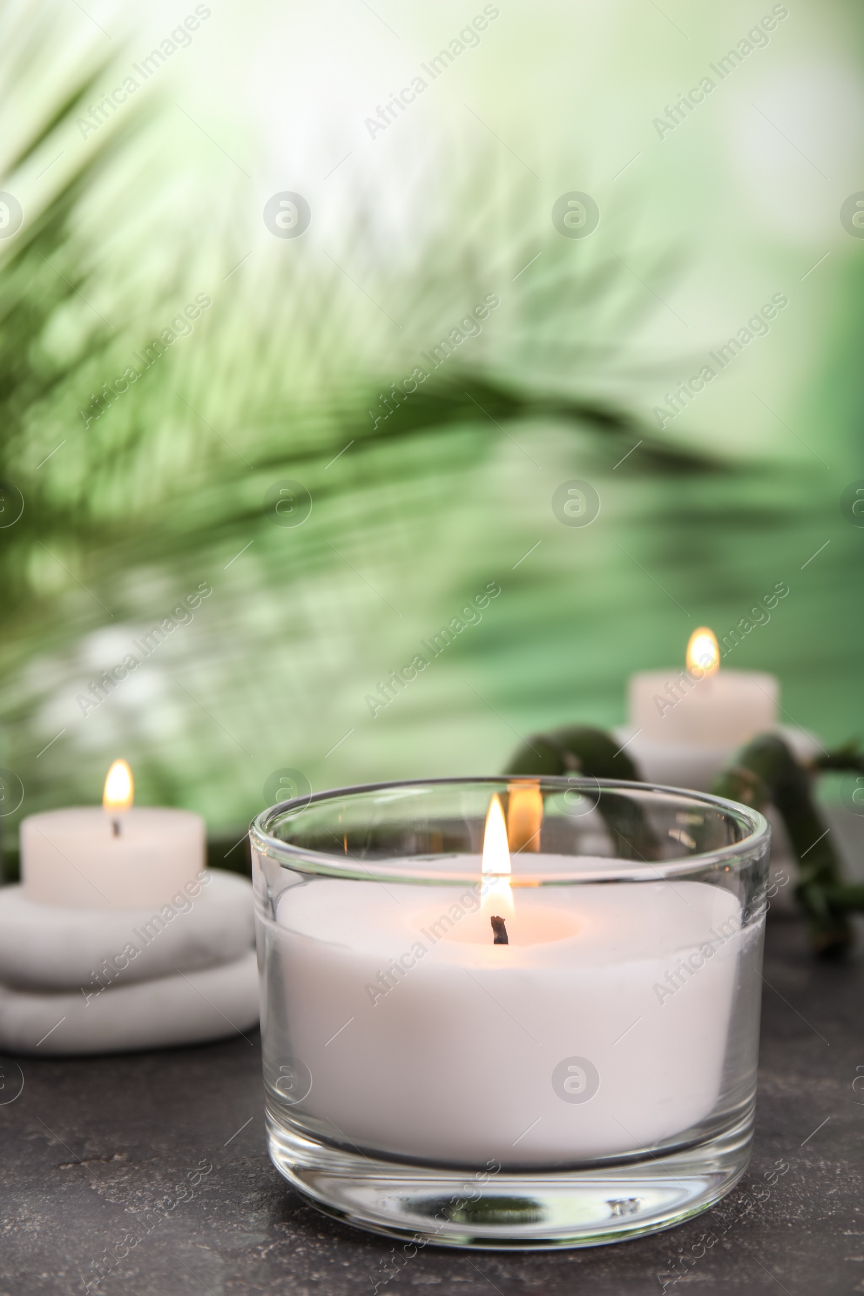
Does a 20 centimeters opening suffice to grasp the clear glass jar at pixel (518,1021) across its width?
Yes.
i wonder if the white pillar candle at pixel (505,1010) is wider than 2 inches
Yes.
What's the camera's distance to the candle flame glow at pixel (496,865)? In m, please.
About 0.423 meters.
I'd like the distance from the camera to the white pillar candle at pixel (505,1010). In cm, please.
About 38.9 centimeters.
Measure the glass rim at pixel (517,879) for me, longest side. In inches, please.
About 3.9 inches.
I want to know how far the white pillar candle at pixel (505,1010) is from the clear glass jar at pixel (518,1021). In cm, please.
About 0.3 centimeters.
